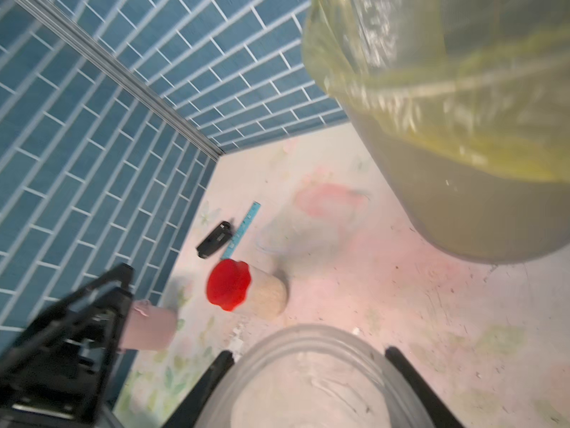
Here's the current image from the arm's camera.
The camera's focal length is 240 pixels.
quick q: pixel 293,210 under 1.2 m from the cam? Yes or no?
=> Yes.
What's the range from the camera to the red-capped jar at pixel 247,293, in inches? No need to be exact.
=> 14 in.
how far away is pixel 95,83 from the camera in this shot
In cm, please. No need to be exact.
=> 64 cm.
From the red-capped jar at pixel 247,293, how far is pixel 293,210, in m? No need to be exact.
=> 0.23 m.
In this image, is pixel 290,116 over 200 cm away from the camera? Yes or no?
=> No.
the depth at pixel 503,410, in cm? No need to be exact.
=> 23 cm.
